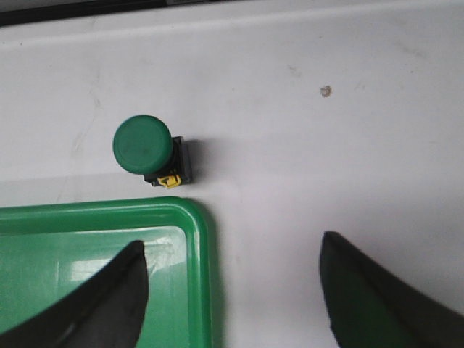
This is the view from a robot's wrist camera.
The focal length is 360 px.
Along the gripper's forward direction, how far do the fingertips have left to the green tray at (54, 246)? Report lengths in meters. 0.160 m.
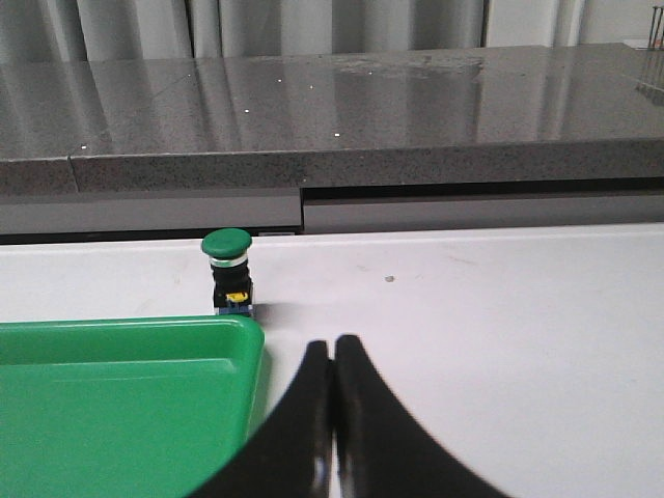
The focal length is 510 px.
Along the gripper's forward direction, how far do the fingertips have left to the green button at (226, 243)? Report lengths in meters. 0.263 m.
